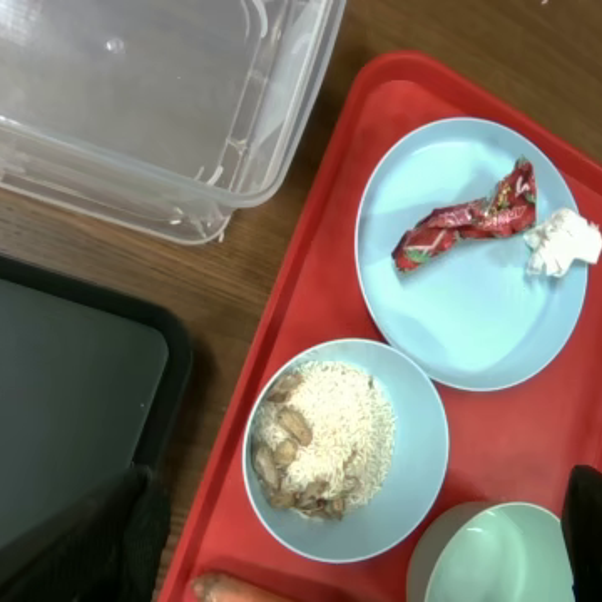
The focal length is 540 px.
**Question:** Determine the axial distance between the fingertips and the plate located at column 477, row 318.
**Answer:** Roughly 26.6cm

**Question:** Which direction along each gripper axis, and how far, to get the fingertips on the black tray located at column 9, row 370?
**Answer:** Left: 17.9cm, then down: 7.8cm, then forward: 15.8cm

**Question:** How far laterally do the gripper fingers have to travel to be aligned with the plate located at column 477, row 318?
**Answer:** Right: 7.8cm

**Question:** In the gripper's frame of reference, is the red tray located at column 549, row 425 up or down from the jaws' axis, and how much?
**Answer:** Down: 18.8cm

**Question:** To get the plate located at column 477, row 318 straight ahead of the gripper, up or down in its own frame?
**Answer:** Down

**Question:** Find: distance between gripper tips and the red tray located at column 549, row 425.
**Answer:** Roughly 34.3cm

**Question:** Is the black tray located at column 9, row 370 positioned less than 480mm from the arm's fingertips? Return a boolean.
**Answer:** True

